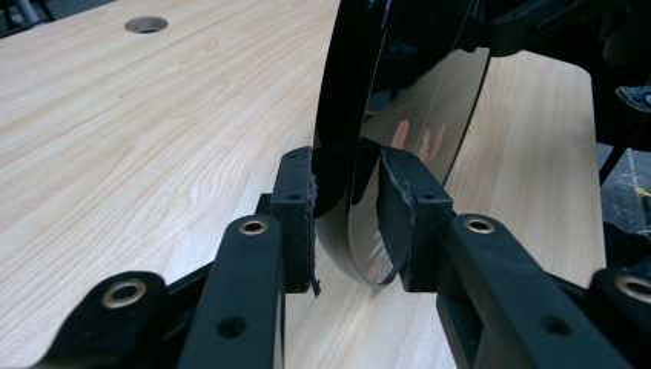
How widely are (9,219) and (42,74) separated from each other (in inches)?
7.18

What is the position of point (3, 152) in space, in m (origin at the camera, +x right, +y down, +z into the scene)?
(-0.243, -0.024, 0.250)

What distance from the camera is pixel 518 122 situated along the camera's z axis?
1.097 ft

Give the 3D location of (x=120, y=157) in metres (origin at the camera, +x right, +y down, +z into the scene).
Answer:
(-0.159, -0.021, 0.258)

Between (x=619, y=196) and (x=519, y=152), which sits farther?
(x=619, y=196)

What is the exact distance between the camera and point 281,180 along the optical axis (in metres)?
0.090

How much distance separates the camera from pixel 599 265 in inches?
9.03

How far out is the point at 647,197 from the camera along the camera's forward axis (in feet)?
3.768

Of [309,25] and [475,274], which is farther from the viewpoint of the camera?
[309,25]

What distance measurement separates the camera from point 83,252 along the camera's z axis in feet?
0.666

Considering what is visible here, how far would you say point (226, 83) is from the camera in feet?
1.105

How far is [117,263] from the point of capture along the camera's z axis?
7.88 inches

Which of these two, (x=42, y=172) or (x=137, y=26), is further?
(x=137, y=26)

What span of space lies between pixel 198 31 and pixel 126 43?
0.082m

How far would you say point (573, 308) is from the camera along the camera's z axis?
0.052 meters

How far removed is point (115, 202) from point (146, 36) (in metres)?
0.254

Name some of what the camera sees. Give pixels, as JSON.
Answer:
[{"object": "tray", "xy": [398, 93]}]

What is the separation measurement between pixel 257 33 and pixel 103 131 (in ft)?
0.746
